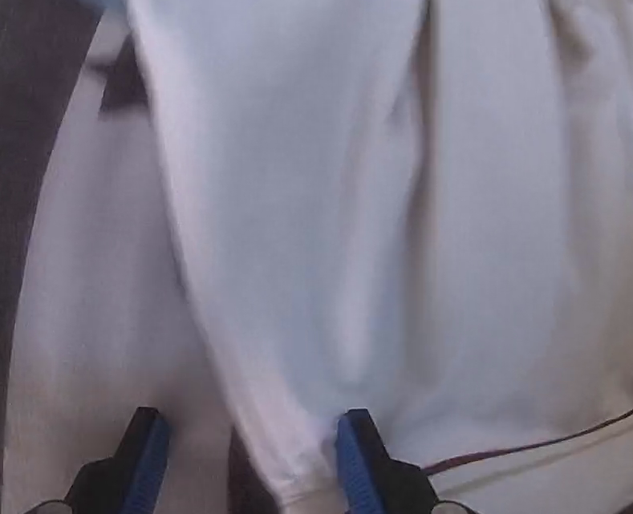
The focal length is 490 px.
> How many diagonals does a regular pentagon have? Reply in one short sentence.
A regular pentagon has five diagonals.
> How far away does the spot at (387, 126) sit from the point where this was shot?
Roughly 14.1cm.
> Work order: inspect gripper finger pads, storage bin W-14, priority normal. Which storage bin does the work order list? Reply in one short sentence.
The work order lists storage bin W-14.
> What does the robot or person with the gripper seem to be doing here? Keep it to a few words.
Handling or folding fabric
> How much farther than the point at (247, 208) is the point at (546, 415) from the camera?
Roughly 3.2cm.
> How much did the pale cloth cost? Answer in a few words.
Can't tell from the photo
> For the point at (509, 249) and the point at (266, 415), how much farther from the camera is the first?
Roughly 3.7cm.
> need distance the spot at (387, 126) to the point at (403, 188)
Roughly 1.9cm.
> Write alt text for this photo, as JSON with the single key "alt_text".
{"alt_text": "Close view of pale, softly creased fabric with two dark gripper fingers with blue pads at the bottom edge"}
